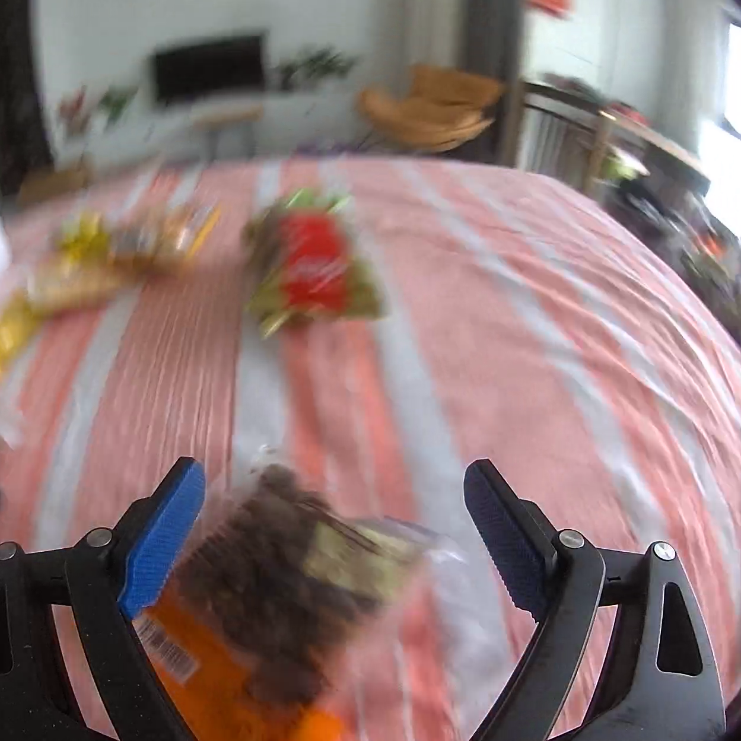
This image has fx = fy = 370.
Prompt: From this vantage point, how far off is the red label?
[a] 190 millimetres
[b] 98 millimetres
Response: [a]

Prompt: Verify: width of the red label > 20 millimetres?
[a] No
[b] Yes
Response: [b]

